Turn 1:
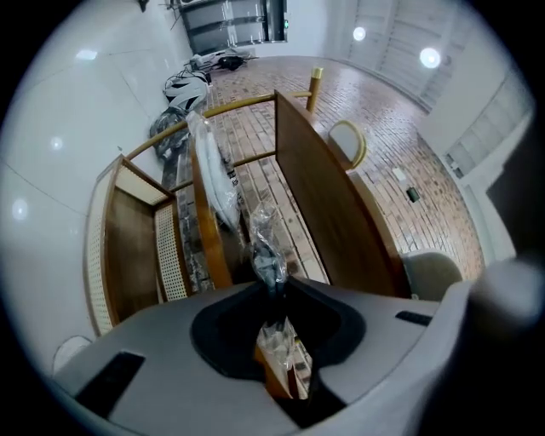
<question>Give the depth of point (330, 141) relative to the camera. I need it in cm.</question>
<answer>Approximately 18.5 cm.</answer>
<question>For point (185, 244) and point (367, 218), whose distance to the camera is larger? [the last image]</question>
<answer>Probably point (185, 244).</answer>
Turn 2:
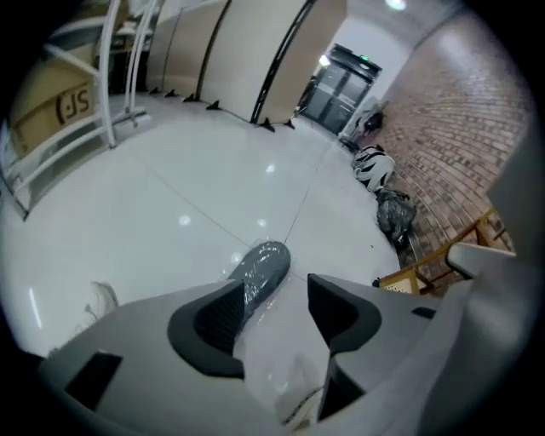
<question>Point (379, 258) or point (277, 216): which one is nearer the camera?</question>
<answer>Going with point (277, 216).</answer>
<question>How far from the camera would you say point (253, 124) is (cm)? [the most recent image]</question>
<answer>102.2 cm from the camera.</answer>
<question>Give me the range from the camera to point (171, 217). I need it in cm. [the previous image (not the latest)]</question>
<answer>About 43.6 cm from the camera.</answer>
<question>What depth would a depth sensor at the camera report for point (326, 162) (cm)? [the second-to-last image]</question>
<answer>It's 20.6 cm away.</answer>
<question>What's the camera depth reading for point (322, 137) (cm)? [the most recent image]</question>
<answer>Looks like 209.2 cm.</answer>
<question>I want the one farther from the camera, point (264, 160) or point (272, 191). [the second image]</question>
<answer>I'd go with point (264, 160).</answer>
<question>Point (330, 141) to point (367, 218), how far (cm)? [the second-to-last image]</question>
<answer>roughly 13.6 cm</answer>
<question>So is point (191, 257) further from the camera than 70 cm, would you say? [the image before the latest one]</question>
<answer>No</answer>
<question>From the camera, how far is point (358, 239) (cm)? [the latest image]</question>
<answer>It's about 57.6 cm away.</answer>
